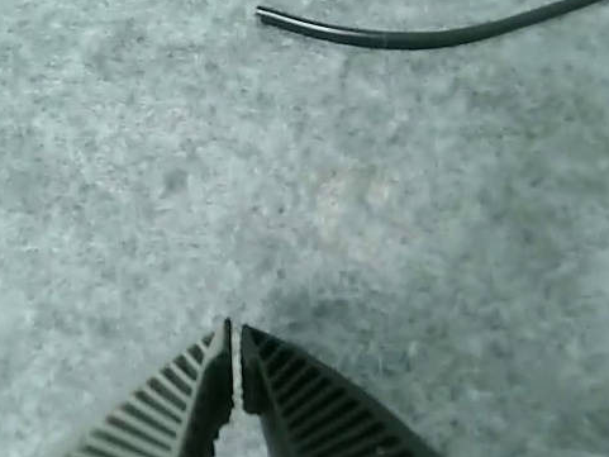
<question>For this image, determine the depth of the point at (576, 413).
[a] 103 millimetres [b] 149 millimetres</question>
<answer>b</answer>
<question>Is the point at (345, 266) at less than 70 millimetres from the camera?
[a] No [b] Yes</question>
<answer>a</answer>
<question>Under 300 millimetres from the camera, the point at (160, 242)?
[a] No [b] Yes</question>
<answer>b</answer>
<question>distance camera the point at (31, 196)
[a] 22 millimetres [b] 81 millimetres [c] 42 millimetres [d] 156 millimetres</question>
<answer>d</answer>
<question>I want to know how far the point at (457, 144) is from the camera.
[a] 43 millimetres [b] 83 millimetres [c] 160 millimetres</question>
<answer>c</answer>
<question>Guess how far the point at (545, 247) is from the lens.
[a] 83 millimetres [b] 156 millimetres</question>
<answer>b</answer>
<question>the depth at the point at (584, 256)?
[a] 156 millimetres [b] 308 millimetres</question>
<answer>a</answer>
